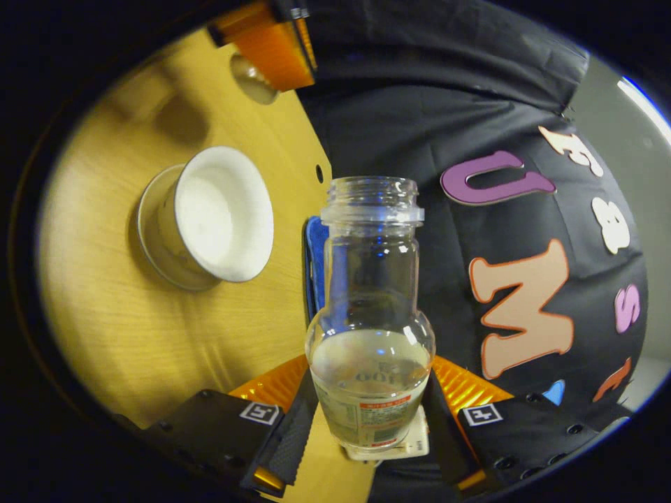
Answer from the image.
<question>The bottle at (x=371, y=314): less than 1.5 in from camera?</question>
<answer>No</answer>
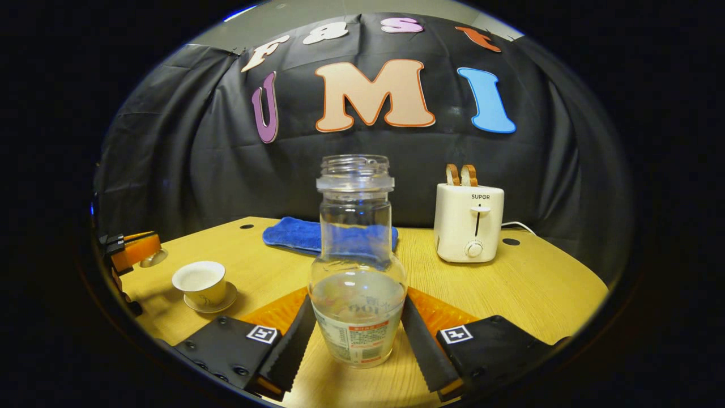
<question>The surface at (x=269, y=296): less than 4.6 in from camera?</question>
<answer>No</answer>
